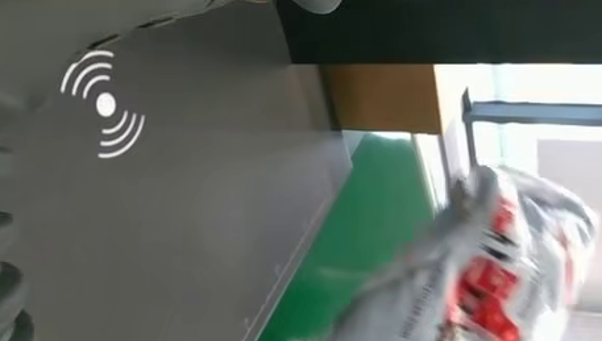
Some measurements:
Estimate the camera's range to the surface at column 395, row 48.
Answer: 0.409 m
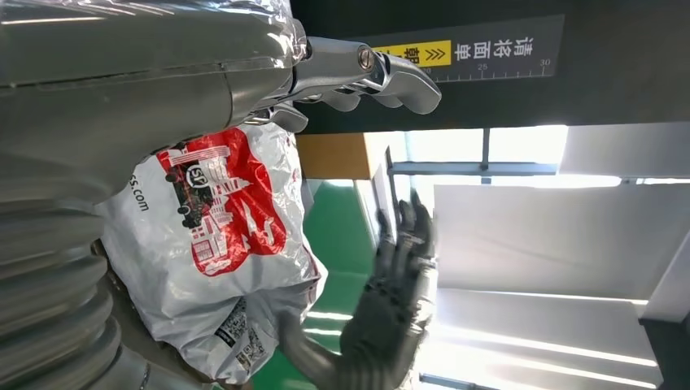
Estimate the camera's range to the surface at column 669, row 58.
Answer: 0.262 m
